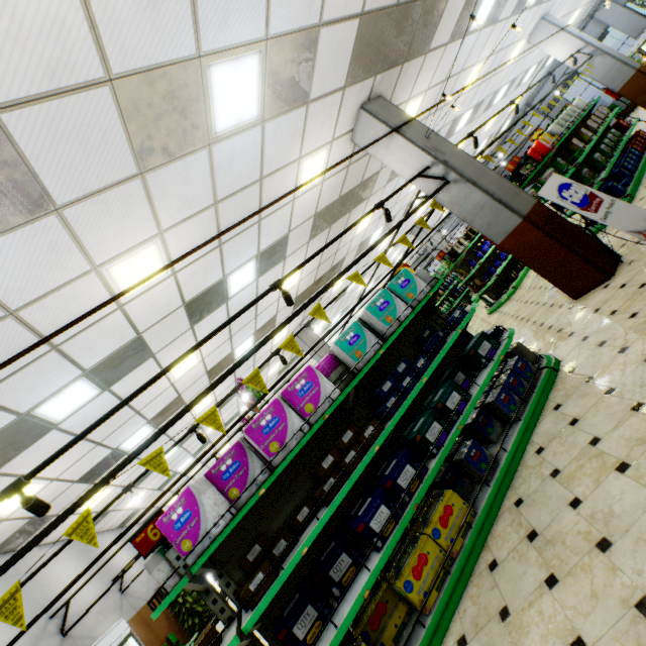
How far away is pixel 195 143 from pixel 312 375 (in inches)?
116

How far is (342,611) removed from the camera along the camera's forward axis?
8.91 ft

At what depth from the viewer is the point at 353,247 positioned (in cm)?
1180

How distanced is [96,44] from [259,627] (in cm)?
499

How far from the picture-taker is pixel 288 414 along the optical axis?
10.9 feet

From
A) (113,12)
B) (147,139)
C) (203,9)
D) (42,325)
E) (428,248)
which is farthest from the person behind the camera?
(428,248)

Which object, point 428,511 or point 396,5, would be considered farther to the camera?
point 396,5

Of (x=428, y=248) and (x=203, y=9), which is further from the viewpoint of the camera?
(x=428, y=248)

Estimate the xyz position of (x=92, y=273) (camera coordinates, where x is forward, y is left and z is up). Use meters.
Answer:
(3.78, 2.70, 0.58)

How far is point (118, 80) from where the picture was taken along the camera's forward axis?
8.86 ft

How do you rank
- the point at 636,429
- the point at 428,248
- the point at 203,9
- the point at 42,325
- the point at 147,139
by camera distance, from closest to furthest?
the point at 636,429, the point at 203,9, the point at 147,139, the point at 42,325, the point at 428,248

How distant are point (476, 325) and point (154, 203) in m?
10.2

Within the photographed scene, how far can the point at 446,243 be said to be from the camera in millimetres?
18516

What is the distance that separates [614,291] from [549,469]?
307 centimetres

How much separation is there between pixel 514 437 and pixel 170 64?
16.9ft

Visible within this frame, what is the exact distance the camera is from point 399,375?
153 inches

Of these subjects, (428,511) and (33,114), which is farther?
(428,511)

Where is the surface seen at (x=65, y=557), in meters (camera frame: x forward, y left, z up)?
(8.38, 6.69, -6.08)

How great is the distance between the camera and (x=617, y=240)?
19.1ft

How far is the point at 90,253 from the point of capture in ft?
11.8

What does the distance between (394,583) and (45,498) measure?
24.0 feet

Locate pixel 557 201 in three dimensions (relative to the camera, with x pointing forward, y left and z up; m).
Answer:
(4.75, -3.45, 1.79)

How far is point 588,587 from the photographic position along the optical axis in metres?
2.02
